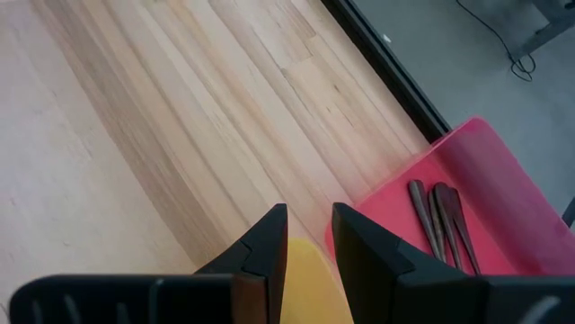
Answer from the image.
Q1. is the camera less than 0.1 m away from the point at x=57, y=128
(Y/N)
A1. N.

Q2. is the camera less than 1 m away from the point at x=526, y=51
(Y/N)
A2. N.

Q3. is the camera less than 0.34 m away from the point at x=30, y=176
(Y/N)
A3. Y.

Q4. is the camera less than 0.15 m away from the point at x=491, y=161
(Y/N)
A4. N.

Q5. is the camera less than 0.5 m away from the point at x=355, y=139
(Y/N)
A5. Y.

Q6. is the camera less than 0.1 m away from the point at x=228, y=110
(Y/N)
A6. N.

